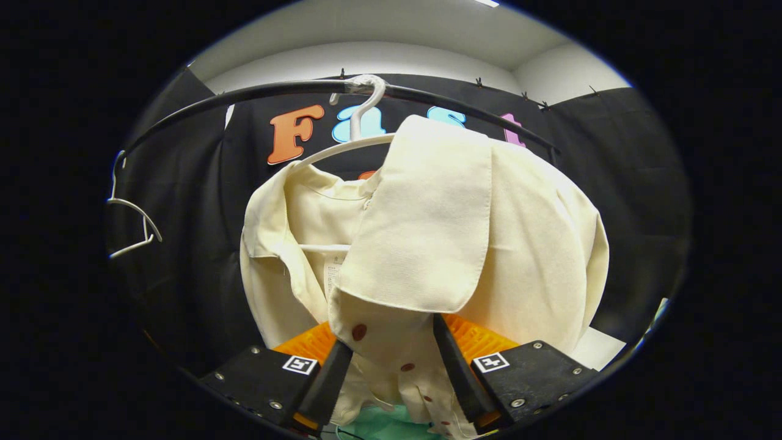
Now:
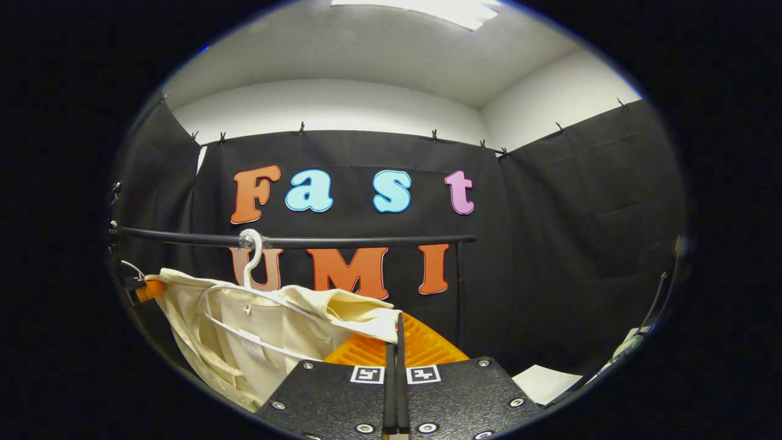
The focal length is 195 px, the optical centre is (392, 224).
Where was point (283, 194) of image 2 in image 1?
[328, 129]
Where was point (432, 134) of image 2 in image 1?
[477, 81]
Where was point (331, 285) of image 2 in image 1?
hidden
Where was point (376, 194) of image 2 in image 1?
hidden
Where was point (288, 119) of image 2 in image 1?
[325, 71]
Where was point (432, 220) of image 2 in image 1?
hidden
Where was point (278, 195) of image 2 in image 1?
[323, 130]
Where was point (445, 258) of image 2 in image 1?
hidden
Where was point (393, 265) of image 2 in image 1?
hidden
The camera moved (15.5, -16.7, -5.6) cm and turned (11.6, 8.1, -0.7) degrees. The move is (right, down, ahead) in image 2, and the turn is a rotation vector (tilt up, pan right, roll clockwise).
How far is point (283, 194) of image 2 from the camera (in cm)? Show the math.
In image 1: (328, 129)
Lens distortion: too large to triangulate
Depth by eye ~ 86.2 cm
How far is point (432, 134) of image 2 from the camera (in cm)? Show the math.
In image 1: (477, 81)
Lens distortion: too large to triangulate
Depth by eye ~ 117.9 cm
